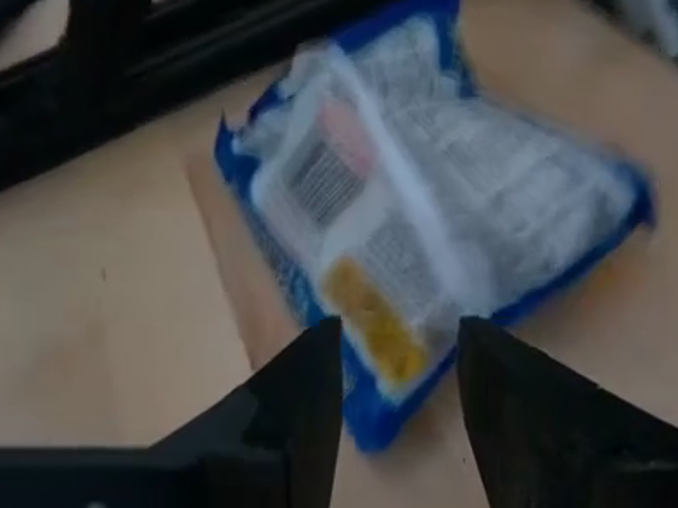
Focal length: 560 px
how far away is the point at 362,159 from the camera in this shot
161 millimeters
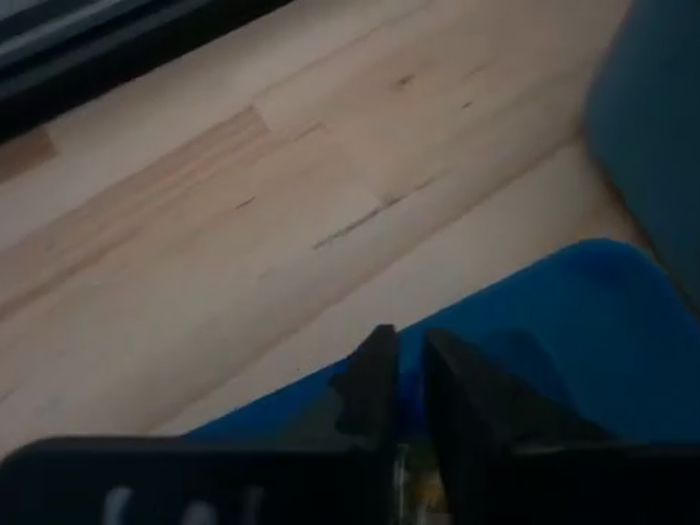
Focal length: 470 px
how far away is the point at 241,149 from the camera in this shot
201 millimeters
